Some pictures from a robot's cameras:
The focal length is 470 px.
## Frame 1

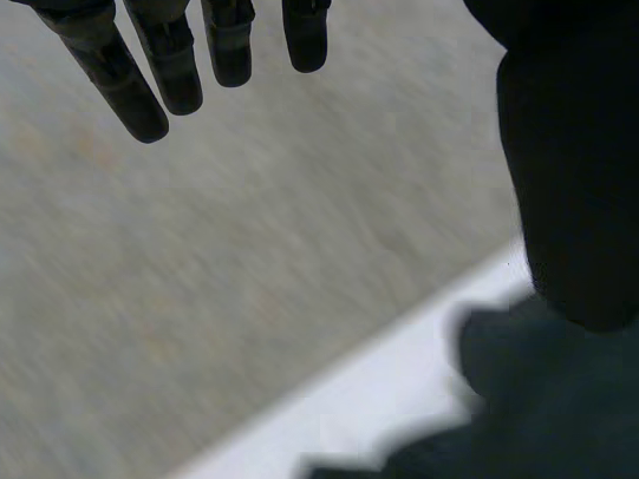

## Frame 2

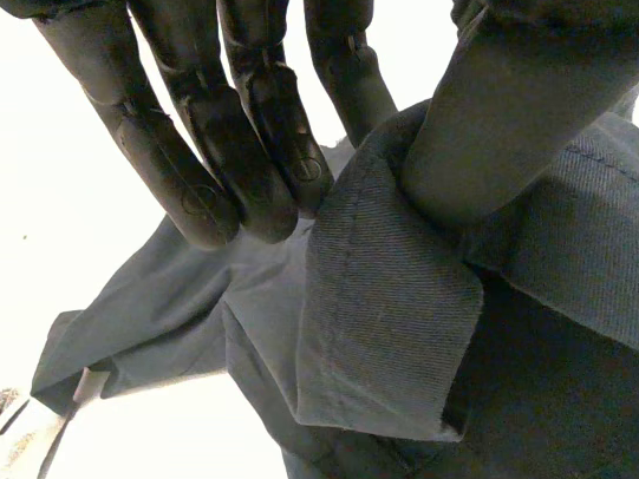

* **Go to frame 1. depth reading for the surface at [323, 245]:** 62.3 cm
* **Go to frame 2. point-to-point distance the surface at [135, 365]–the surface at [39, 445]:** 10.0 cm
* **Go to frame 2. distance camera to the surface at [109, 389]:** 37.1 cm
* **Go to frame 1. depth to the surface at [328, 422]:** 50.9 cm
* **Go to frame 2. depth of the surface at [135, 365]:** 35.9 cm
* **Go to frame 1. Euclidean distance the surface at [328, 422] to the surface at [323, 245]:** 22.6 cm
